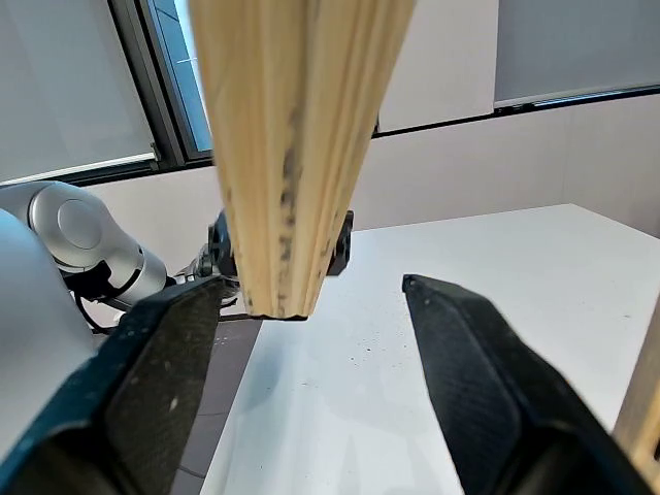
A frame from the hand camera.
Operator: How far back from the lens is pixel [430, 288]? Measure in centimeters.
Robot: 9
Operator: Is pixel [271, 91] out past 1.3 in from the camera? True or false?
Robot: true
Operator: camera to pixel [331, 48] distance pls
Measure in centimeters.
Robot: 7
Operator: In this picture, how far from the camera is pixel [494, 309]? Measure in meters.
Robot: 0.07
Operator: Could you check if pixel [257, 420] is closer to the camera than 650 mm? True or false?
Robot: true
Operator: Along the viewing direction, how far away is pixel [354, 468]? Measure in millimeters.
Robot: 311
